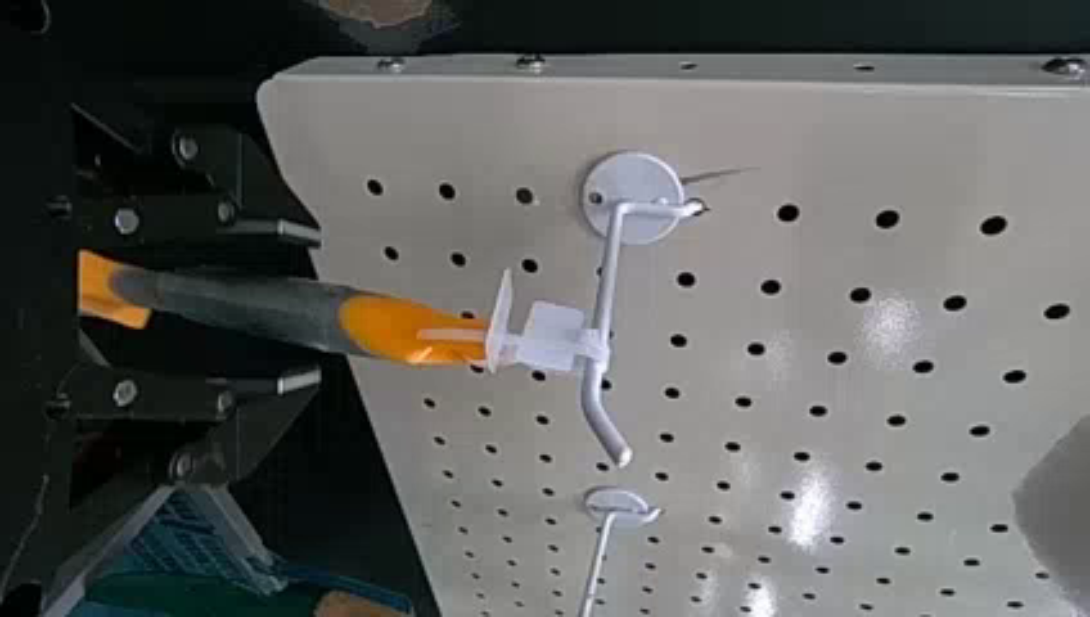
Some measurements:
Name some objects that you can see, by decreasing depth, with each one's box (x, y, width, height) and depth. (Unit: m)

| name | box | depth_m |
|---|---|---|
| white pegboard hook | [578, 488, 83, 129] | 0.291 |
| white metal pegboard | [260, 57, 830, 560] | 0.214 |
| white pegboard hook | [581, 152, 126, 316] | 0.183 |
| white plastic clip | [486, 270, 123, 103] | 0.127 |

